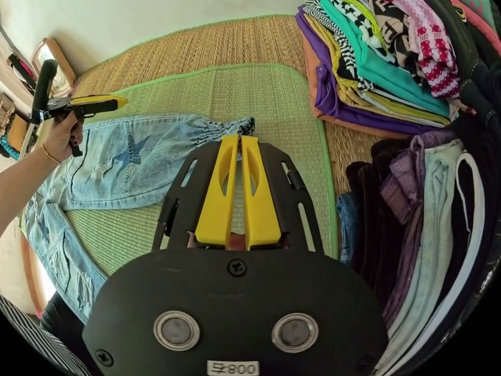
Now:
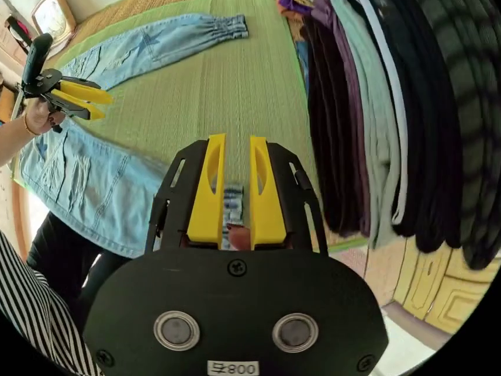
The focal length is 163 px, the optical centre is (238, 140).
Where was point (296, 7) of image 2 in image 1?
[344, 115]
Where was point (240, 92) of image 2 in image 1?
hidden
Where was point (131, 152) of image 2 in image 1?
hidden
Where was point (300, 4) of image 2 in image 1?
[350, 109]
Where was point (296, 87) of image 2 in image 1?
hidden
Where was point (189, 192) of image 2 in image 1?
on the gripper
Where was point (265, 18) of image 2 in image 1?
[292, 122]
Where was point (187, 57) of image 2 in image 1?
hidden
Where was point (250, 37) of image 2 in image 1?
hidden
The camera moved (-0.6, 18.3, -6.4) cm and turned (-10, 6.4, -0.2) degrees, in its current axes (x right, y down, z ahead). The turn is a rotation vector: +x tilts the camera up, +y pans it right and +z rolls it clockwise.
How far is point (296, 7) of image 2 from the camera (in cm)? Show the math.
Match in image 1: (344, 115)
Lens distortion: too large to triangulate
Depth ≈ 22.6 cm
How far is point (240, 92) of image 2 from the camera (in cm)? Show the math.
Match in image 1: hidden, so can't triangulate
Depth ≈ 23.1 cm
